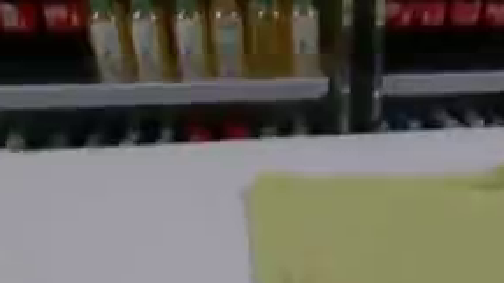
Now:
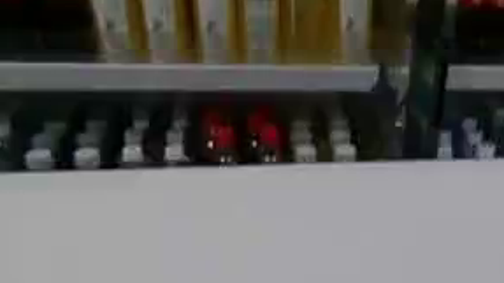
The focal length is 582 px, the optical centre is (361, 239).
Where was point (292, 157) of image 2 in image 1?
hidden
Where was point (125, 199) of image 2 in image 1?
[124, 165]
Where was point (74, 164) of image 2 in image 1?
hidden
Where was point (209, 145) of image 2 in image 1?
hidden
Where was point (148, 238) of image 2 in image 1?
[140, 185]
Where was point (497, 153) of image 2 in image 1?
hidden
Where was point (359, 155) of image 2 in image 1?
hidden
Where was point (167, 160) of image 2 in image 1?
hidden
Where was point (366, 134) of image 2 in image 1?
hidden
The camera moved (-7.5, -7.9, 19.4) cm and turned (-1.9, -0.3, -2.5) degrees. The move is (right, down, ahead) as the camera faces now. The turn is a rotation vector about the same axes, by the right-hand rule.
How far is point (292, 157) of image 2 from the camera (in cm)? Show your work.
Match in image 1: hidden, so can't triangulate
Depth by eye ≈ 104.1 cm
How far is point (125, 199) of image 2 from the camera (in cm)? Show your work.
Match in image 1: (124, 165)
Lens distortion: small
With the camera's turn undone = (124, 165) rotated by (1.9, 0.3, 2.5) degrees = (130, 135)
Parallax in y = 135 − 199 = -64 px
Pixels from centre = 135 − 239 = -104 px
Depth = (focal length × move down − pixels from centre × move ahead) ÷ parallax = (582 × (-7.9) − (-104) × 19.4) ÷ (-64) = (-4597.8 − (-2017.6)) ÷ (-64) = -2580.2 ÷ (-64) = 40.3 cm
